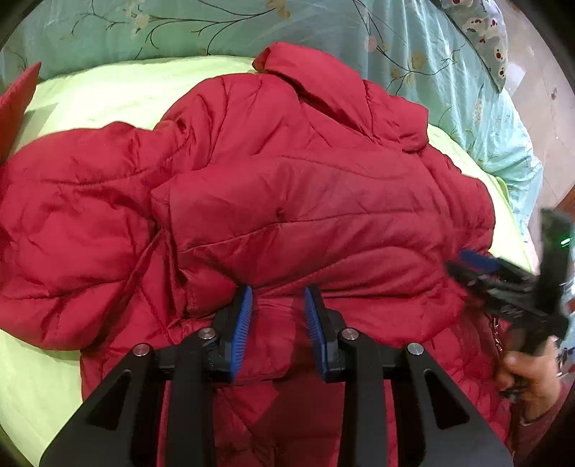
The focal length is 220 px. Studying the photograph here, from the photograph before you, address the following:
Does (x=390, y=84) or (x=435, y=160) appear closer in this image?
(x=435, y=160)

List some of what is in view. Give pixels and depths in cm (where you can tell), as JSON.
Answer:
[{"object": "teal floral quilt", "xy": [413, 43]}, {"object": "patterned pillow", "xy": [482, 28]}, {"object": "light green bedspread", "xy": [107, 93]}, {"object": "red quilted puffer jacket", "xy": [306, 200], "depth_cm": 11.1}]

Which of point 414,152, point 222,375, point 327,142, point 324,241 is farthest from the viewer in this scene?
point 414,152

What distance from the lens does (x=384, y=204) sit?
0.125 meters

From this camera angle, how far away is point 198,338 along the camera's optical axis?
7.0 cm

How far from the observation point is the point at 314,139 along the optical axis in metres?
0.160

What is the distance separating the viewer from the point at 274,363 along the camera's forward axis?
0.301ft

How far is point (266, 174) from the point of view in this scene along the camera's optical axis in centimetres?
10.5

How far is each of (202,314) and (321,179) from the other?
9.2 cm

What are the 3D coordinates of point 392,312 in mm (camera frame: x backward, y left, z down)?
(-117, -70, 47)

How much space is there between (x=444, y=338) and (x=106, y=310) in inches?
8.05

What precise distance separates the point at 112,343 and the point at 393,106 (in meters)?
0.356

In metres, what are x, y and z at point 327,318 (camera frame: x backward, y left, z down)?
(-0.085, -0.021, 0.034)

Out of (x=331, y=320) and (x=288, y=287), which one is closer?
(x=331, y=320)

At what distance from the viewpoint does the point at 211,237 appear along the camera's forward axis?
0.316 ft

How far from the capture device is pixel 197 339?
0.228 ft

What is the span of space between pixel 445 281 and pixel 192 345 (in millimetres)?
182

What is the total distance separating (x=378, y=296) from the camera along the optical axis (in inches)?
4.85
